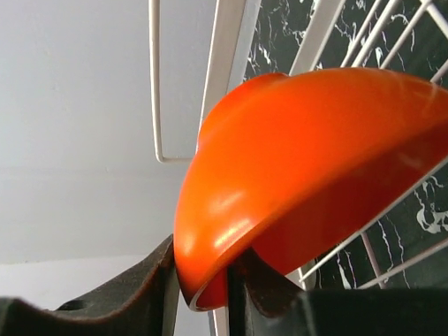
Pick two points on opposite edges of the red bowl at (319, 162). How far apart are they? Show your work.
Physical span ≈ 8.6 cm
Edges: (173, 238), (422, 80)
Apparent span = √((422 − 173)² + (238 − 80)²) = 295 px
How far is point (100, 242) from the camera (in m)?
0.962
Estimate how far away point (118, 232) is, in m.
0.926
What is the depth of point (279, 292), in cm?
8.2
